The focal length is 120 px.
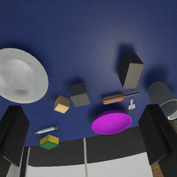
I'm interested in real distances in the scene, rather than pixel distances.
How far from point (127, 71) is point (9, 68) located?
0.968 ft

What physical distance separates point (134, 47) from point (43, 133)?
0.516 meters

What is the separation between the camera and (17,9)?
0.192 meters

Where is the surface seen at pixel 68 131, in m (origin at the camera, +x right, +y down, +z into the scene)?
(-0.090, 0.190, 0.523)

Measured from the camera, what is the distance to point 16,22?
211 mm

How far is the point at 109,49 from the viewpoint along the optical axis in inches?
11.02

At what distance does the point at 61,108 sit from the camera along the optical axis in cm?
35.6

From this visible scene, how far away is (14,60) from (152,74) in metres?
0.377

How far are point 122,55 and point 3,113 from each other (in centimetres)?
47.1

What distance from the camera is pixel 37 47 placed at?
10.23 inches

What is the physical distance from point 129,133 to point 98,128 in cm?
248.3

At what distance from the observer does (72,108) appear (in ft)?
1.362

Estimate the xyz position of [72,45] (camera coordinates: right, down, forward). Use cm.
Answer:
(-3.5, -9.6, 26.7)

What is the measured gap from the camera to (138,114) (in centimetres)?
46.8

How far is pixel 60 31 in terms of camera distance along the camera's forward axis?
24.1 cm

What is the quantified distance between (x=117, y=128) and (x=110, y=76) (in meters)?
0.255

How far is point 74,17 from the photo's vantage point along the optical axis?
0.733 ft

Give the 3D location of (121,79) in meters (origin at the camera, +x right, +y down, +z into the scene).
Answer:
(0.084, -0.023, 0.311)
